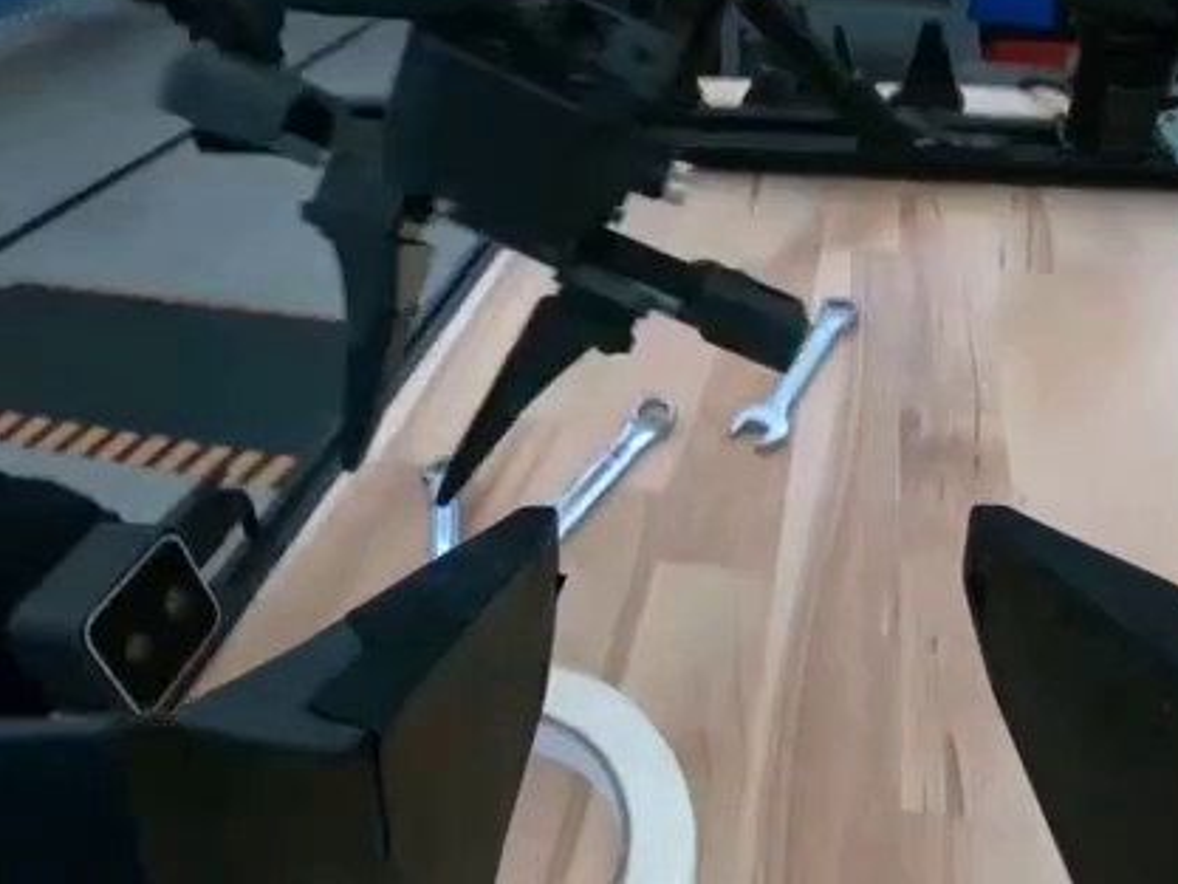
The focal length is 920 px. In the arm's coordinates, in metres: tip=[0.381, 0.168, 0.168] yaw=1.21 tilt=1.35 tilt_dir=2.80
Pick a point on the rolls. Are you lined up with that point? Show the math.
Rolls: at (656, 789)
Going straight down, the gripper lands: below the image
Error right in the image ≈ -0.029 m
Error up in the image ≈ 0.063 m
Image right, in the arm's axes = (cos(yaw), sin(yaw)) = (cos(1.21), sin(1.21)) = (0.353, 0.936)
Image up, in the arm's axes = (-sin(yaw), cos(yaw)) = (-0.936, 0.353)
Move = error right × image right + error up × image up = -0.029 × (0.353, 0.936) + 0.063 × (-0.936, 0.353) = (-0.069, -0.005) m
Goal = tip + move = (0.381, 0.168) + (-0.069, -0.005) = (0.312, 0.163) m
Distance to move = √((-0.069)² + (-0.005)²) = 0.069 m
Lined up (within 0.02 m)? 0.069 ≥ 0.02, so no
